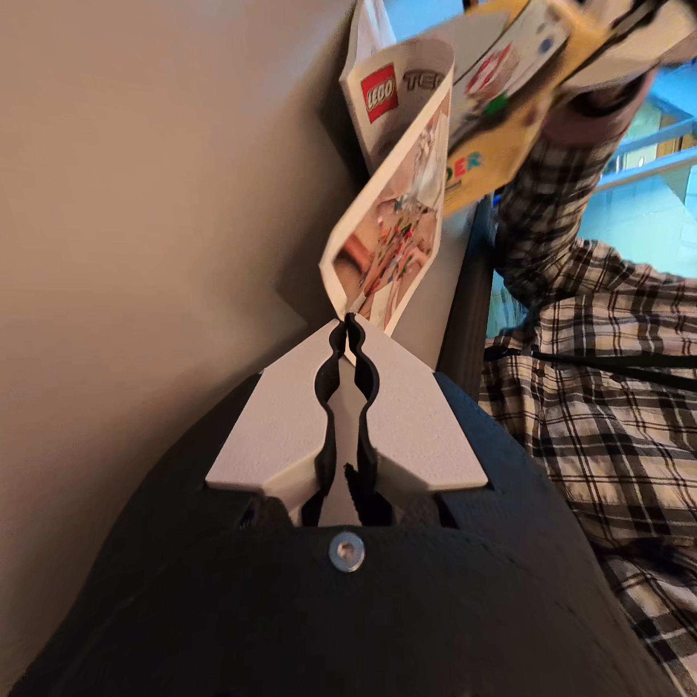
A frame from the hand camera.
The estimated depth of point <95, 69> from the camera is 8.5 cm.
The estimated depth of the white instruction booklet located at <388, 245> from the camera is 15.4 cm.
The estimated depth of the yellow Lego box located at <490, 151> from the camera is 21.5 cm.
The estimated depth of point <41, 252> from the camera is 7.3 cm.
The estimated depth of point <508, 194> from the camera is 39.5 cm.
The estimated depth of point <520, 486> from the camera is 6.3 cm.
